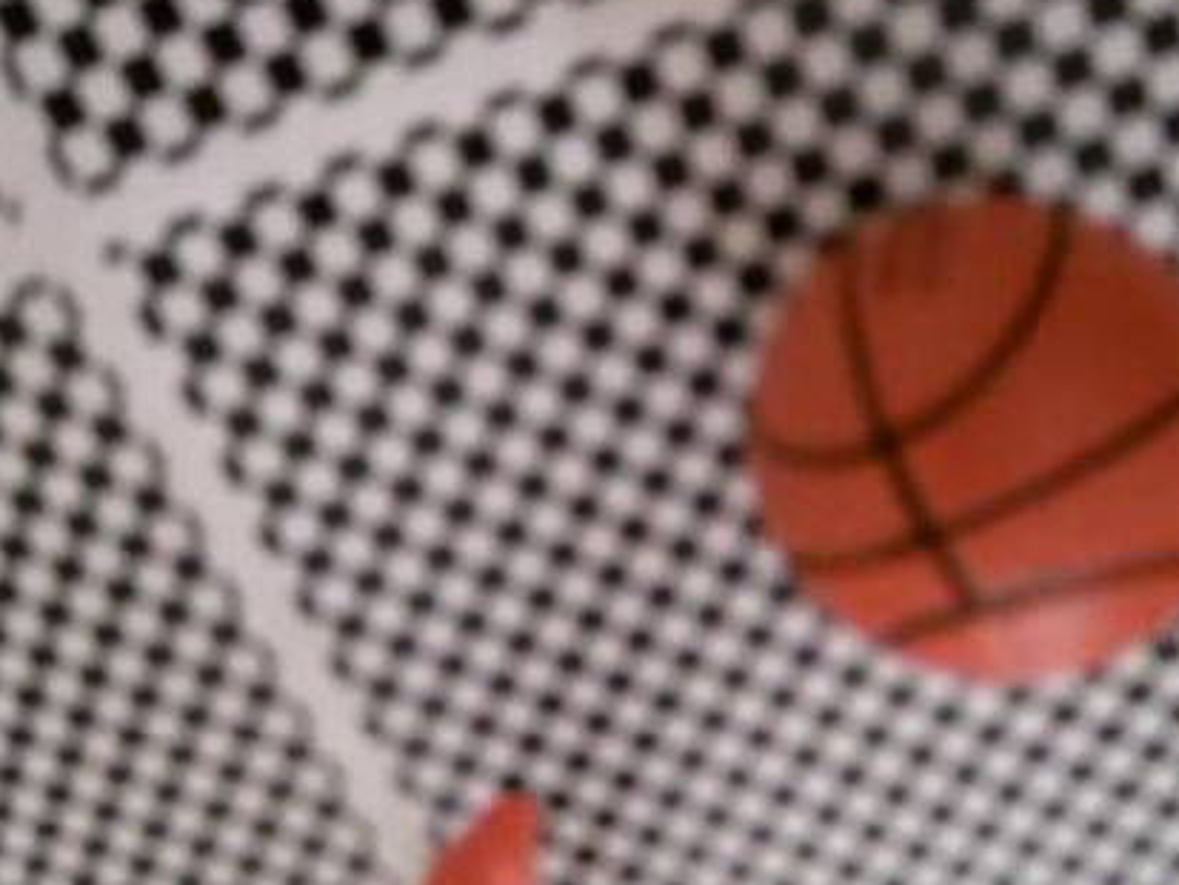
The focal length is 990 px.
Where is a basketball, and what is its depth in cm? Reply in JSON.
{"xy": [994, 441], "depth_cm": 9.6}
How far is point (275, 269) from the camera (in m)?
0.146
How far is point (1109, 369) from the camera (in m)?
0.096
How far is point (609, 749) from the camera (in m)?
0.173
